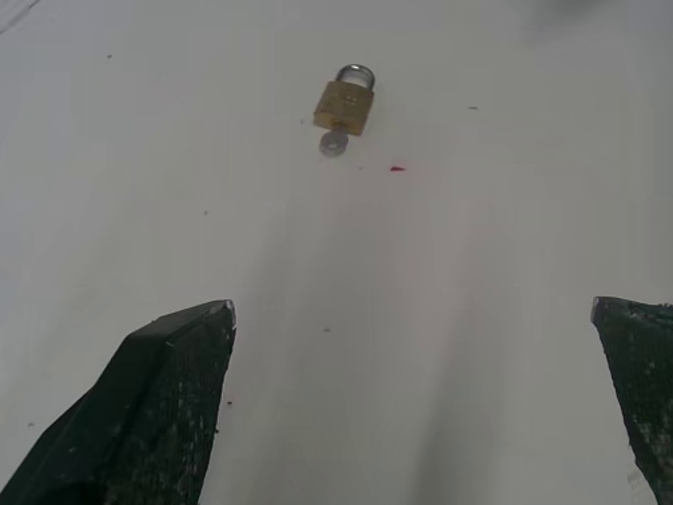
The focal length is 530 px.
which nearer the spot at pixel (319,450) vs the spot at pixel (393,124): the spot at pixel (319,450)
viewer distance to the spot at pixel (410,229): 21.4 cm
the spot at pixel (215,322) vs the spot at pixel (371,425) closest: the spot at pixel (215,322)
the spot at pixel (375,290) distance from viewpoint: 20.0 cm
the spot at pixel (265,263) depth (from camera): 20.5 cm
